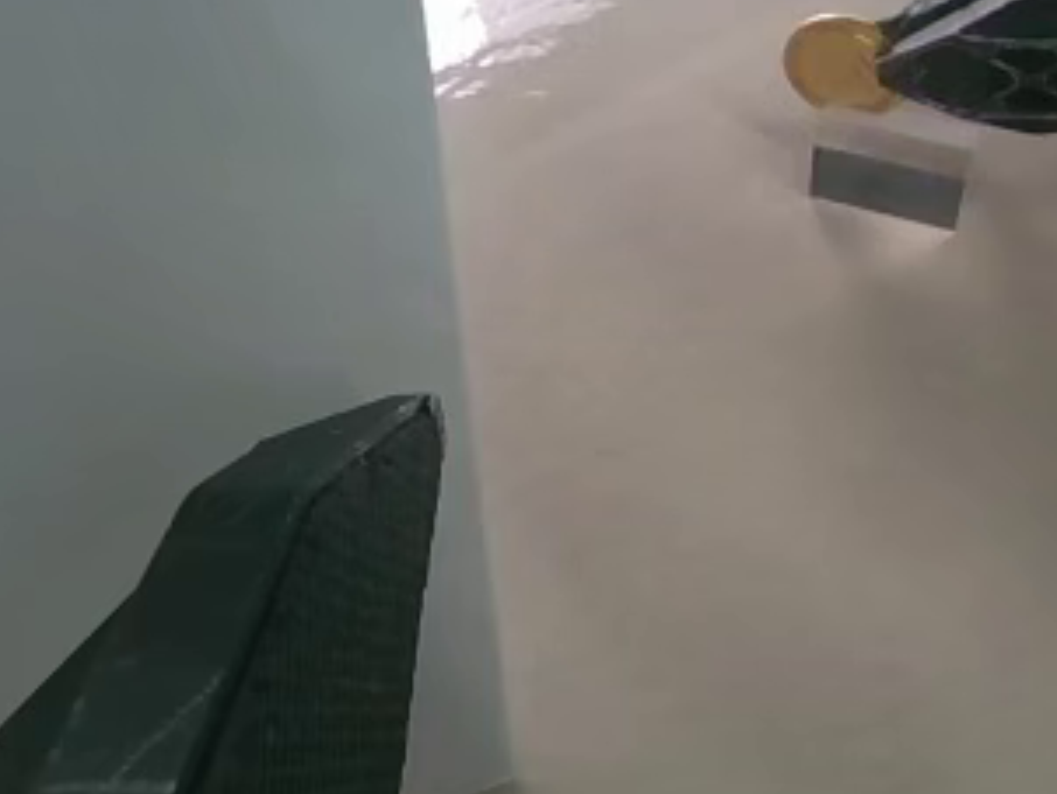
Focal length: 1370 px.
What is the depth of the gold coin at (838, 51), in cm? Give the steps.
Actual size ≈ 1.7 cm
Edge pixels: (838, 15), (838, 110)
Apparent size = 110 - 15 = 95 px
Distance = focal length × actual size / apparent size = 1370 × 1.7 / 95 = 24.5 cm
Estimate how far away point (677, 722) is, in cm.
17.1
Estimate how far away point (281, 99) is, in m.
0.088
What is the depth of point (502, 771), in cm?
16.2
